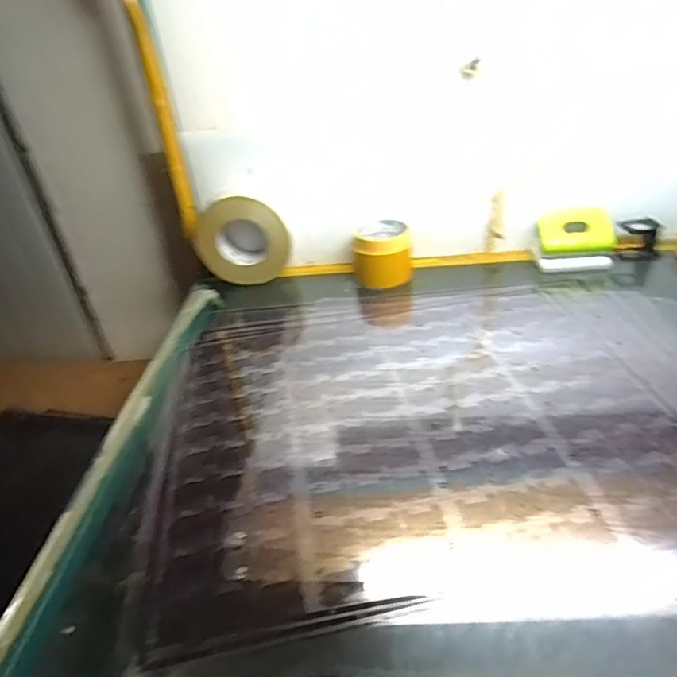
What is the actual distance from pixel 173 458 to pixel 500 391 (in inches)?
13.55

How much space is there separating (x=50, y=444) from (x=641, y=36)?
1227mm

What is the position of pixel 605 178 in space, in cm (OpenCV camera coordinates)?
(54.3, -32.5, 102.4)

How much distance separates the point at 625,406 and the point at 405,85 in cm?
98.4

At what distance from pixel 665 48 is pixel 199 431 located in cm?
94.7

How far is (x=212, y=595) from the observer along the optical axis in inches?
14.73

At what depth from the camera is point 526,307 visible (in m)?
0.684

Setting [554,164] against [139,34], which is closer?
[139,34]

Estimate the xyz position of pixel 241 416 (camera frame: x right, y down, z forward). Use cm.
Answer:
(-10.4, 8.3, 53.7)

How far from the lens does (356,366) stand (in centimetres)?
59.9

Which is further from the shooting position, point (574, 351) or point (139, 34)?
point (139, 34)

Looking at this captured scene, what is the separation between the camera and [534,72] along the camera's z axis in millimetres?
1047

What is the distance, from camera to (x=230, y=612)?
0.365 meters

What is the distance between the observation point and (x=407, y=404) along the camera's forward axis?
0.531 m

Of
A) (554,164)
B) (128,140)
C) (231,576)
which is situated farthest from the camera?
(554,164)

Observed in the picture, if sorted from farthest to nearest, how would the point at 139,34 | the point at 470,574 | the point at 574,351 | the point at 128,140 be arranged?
the point at 128,140 > the point at 470,574 > the point at 139,34 > the point at 574,351

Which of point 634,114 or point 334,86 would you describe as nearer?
point 634,114

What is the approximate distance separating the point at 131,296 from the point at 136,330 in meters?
0.075

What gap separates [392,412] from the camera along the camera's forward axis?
1.714 ft

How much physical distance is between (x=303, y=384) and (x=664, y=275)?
60.9 centimetres

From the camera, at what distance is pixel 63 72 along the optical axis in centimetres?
78.7

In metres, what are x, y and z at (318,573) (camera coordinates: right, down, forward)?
(-0.015, 0.177, 0.380)

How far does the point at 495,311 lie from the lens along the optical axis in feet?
2.234
